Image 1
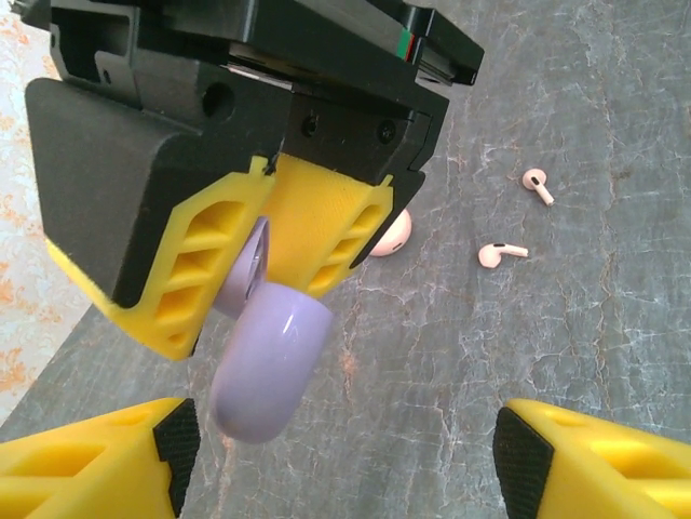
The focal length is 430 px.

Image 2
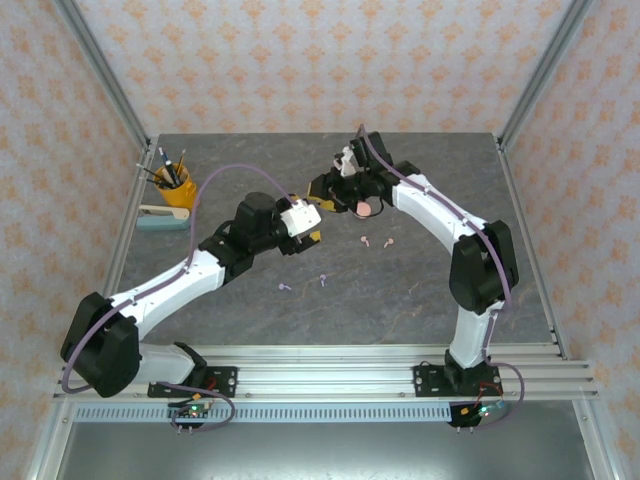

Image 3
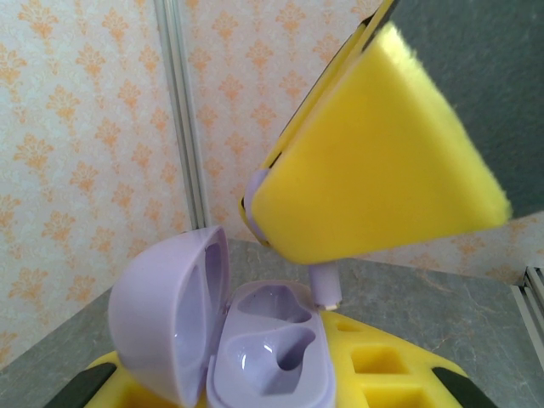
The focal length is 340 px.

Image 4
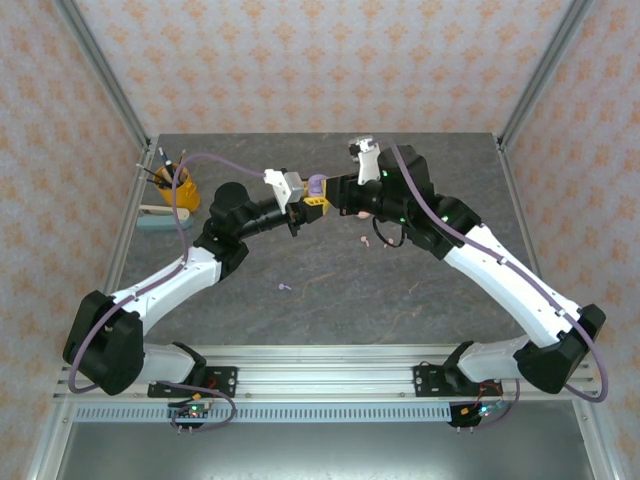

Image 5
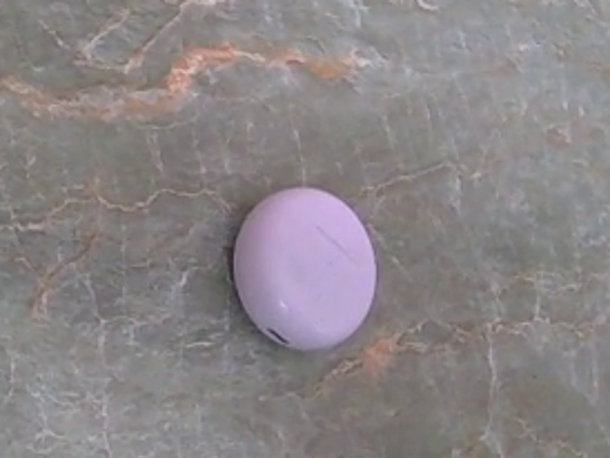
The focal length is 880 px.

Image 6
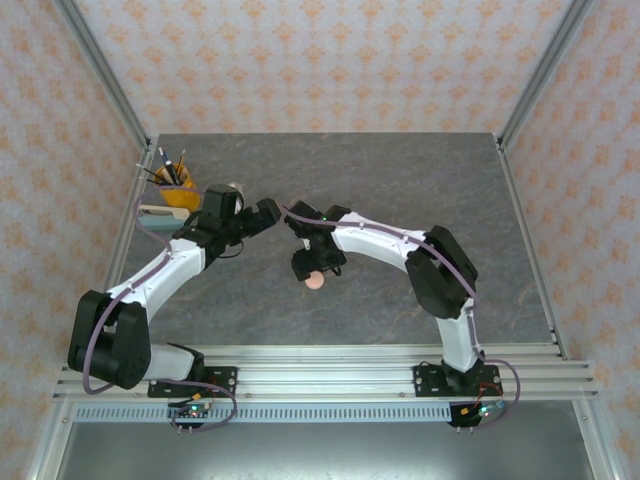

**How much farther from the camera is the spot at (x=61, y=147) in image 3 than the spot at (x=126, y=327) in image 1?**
45.0 cm

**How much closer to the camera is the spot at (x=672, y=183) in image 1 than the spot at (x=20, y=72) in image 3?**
19.2 cm

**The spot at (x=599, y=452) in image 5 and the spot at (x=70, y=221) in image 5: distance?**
25.5 cm

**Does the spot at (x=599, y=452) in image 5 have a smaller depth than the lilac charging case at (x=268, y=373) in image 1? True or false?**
False

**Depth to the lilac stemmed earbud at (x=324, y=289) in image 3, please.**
7.2 cm

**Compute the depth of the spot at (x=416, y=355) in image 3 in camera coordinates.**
6.2 cm

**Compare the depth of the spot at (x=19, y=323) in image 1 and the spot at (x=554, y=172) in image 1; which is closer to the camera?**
The spot at (x=554, y=172) in image 1

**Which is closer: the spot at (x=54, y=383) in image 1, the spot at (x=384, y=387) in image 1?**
The spot at (x=384, y=387) in image 1

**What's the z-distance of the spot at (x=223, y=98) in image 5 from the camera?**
27.8 cm

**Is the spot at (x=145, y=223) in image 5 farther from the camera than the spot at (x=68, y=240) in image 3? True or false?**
False

